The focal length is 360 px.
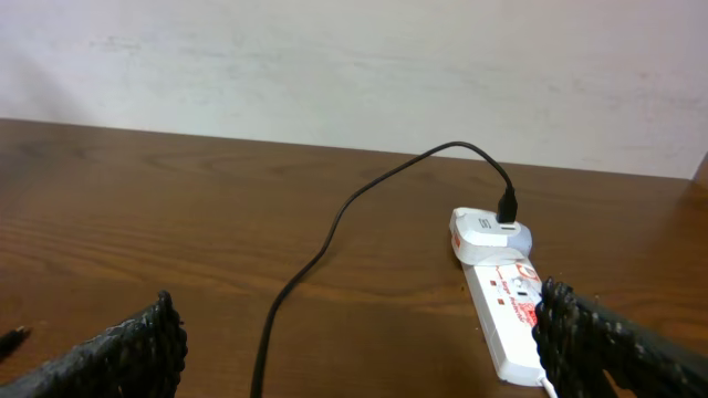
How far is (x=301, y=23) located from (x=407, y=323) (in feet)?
1.47

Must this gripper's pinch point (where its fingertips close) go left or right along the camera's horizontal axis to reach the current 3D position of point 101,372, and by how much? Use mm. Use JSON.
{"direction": "left", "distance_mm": 46}

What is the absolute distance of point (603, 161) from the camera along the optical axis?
60.6 centimetres

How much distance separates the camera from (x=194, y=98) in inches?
23.56

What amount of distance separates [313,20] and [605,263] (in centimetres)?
49.2

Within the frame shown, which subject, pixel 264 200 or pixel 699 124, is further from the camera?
pixel 699 124

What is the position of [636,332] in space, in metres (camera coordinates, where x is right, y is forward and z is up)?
(0.052, 0.065, -0.025)

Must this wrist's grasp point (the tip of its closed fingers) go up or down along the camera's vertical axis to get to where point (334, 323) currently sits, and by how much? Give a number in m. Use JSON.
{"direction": "down", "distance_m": 0.071}

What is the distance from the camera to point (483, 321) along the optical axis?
11.71 inches

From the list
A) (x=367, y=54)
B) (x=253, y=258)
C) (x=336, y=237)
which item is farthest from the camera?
(x=367, y=54)

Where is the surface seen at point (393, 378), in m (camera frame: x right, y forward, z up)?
(0.031, 0.260, -0.132)

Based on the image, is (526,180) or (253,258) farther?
(526,180)

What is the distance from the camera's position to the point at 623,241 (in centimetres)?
42.7

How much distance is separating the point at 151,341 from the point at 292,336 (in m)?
0.22

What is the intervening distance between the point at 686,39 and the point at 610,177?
213 millimetres

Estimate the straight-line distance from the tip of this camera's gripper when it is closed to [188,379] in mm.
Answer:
215

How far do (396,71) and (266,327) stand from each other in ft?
1.40

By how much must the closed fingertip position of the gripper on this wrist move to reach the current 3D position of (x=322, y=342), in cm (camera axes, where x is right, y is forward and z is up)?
(-2.2, 18.9, -8.0)

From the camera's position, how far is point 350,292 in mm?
332

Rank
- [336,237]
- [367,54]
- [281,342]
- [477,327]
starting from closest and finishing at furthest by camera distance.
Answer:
[281,342]
[477,327]
[336,237]
[367,54]

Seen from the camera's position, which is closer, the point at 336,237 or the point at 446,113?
the point at 336,237

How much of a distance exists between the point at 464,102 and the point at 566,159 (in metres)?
0.21

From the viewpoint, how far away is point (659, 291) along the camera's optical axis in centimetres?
35.4

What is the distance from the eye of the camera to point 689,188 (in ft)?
1.84

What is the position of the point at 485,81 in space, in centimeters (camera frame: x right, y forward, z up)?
(20.9, 55.5, 18.0)

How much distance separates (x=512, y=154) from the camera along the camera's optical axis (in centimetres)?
61.1

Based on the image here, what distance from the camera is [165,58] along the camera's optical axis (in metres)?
0.57
